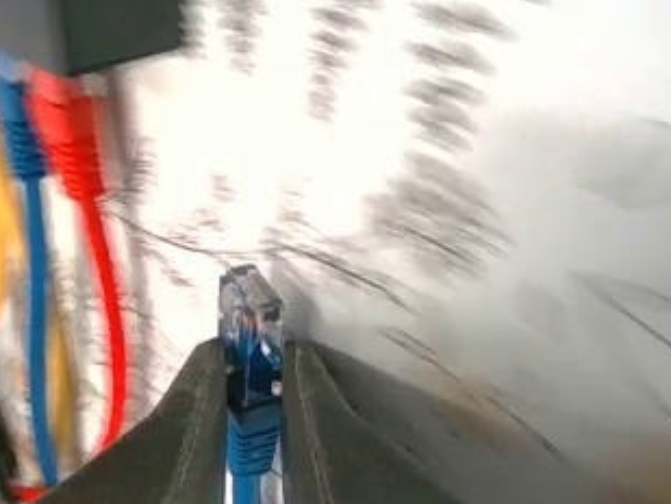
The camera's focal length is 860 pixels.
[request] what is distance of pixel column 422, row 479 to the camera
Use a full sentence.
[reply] Seen from the camera, pixel column 422, row 479 lies at a depth of 8.9 centimetres.
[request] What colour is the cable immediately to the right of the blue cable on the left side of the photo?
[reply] Red
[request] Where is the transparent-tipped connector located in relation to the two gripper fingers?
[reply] Between the gripper fingers
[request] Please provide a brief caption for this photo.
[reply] Gripper holding a network cable connector
